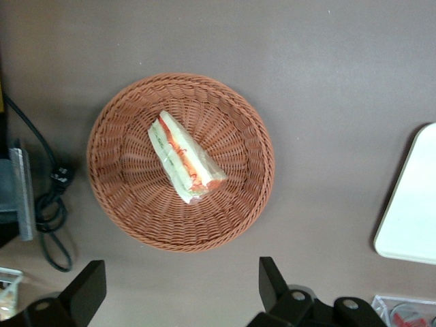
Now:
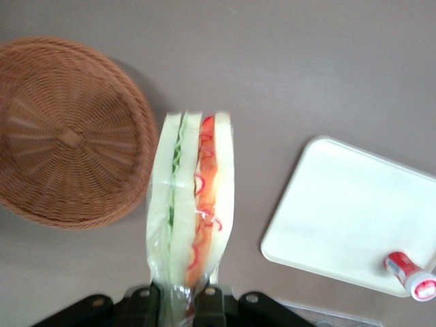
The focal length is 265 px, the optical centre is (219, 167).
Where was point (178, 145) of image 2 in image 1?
moved
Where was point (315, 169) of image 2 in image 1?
[426, 156]
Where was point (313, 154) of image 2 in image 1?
[423, 142]
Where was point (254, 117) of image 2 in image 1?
[357, 114]
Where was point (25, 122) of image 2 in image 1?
[139, 156]
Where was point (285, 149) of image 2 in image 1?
[392, 141]
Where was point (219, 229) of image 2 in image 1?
moved
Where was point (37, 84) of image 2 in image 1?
[148, 118]
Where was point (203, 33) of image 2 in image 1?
[299, 39]
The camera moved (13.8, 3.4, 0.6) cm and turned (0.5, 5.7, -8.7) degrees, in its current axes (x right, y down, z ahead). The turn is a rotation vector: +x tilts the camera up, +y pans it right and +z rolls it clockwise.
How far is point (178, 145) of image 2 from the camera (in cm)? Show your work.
Same point in image 1: it moved, so can't triangulate
Depth by eye ≈ 14.4 cm
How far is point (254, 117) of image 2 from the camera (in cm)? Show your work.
Same point in image 1: (357, 114)
Lens distortion: small
Corrected for the turn = (357, 114) rotated by (-0.5, -5.7, 8.7) degrees = (331, 137)
Disparity in x = 331 - 254 = 77 px
Pixels from centre = 331 - 219 = 112 px
Depth = (focal length * move right - pixels from centre * move ahead) / disparity = (265 * 13.8 - 112 * 0.6) / 77 = (3657 - 67.2) / 77 = 3589.8 / 77 = 46.6 cm
